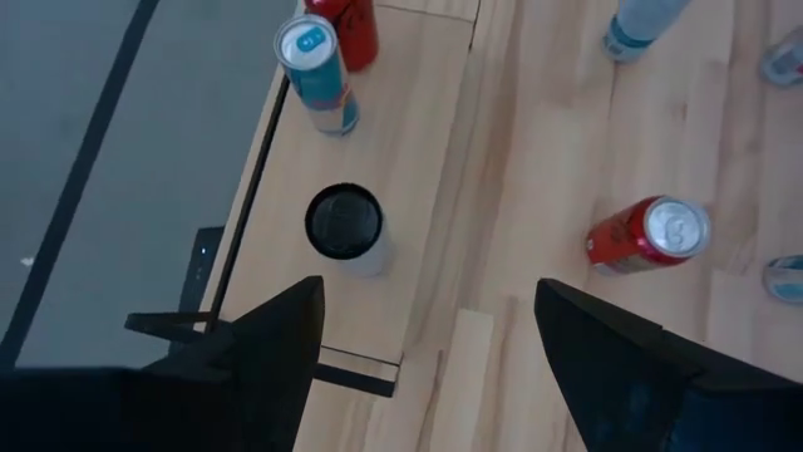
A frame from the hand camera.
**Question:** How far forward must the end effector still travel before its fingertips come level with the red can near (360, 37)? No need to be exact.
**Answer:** 37 cm

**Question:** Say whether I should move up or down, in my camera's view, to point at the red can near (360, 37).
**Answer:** up

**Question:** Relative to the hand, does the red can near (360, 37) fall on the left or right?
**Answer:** left

